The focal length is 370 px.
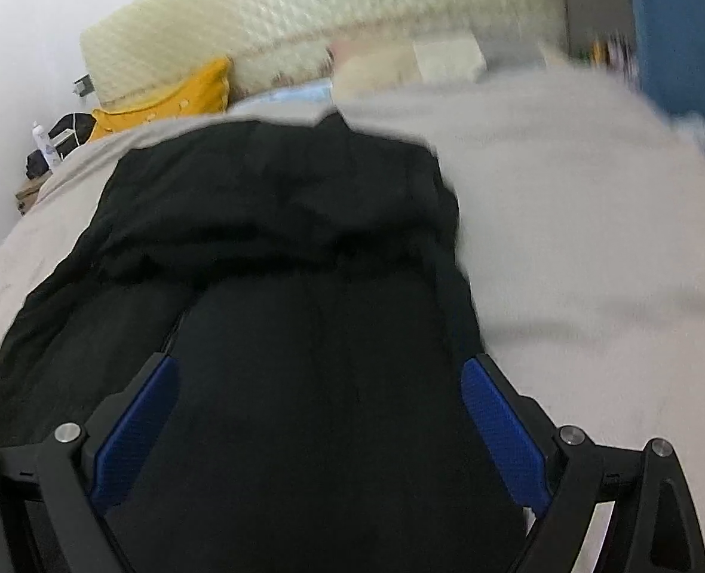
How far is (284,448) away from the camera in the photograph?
0.709ft

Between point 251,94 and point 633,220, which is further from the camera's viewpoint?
point 251,94

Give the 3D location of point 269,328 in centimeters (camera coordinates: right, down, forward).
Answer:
(-6.5, 3.4, 28.6)

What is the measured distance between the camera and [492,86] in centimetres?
63.0

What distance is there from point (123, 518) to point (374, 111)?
72.7 cm

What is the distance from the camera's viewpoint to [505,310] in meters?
0.304

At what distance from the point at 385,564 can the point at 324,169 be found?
0.336m

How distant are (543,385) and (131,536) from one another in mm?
313

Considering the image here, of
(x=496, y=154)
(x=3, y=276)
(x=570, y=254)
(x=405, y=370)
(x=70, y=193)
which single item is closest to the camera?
(x=405, y=370)

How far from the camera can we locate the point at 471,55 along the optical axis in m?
0.735

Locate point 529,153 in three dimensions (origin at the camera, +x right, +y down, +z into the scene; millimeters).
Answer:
(263, -186, 469)

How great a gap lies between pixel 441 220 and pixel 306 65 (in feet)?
3.161

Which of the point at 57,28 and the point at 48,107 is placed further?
the point at 48,107

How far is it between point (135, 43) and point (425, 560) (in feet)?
5.039

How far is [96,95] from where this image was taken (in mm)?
1090

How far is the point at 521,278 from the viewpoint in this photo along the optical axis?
0.327 meters

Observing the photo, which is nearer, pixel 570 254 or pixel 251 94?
pixel 570 254

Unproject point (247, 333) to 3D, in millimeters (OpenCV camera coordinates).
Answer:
(-83, 38, 284)

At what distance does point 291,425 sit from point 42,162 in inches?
66.04

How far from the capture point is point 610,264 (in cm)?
31.2

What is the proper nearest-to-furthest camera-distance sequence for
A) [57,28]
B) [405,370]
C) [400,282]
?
[405,370] → [400,282] → [57,28]

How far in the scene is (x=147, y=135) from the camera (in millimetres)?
850

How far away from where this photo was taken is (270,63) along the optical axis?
1.024 metres
